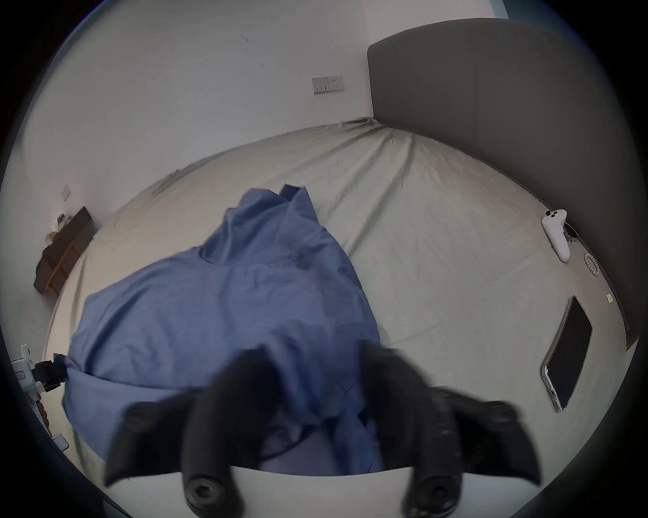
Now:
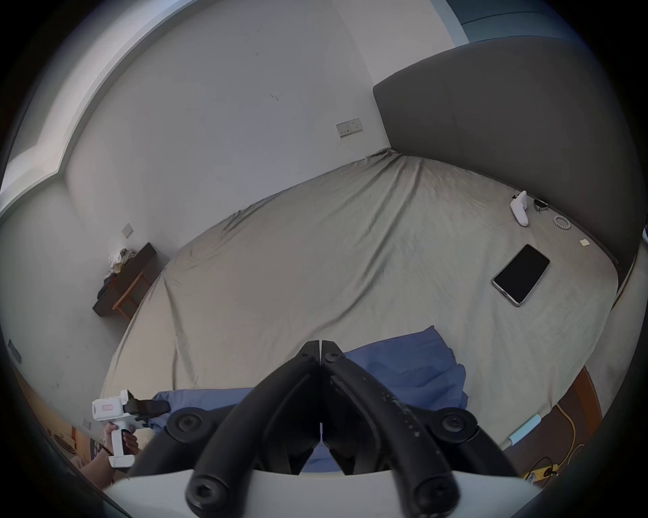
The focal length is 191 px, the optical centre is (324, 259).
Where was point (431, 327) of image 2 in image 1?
hidden
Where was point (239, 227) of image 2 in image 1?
[165, 191]
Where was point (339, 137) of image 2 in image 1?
[312, 93]
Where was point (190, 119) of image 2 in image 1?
[145, 60]
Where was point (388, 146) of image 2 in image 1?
[370, 115]
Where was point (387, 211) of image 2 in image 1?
[363, 188]
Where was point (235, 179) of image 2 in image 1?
[177, 131]
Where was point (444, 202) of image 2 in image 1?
[456, 192]
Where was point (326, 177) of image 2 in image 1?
[286, 137]
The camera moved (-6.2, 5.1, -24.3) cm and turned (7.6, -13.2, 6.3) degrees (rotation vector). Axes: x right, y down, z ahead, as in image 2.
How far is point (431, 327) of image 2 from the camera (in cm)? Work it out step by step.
Same point in image 1: hidden, so can't triangulate
Estimated depth ≈ 24.8 cm
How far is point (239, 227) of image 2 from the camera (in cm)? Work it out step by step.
Same point in image 1: (165, 191)
Lens distortion: too large to triangulate
Estimated depth ≈ 103.8 cm
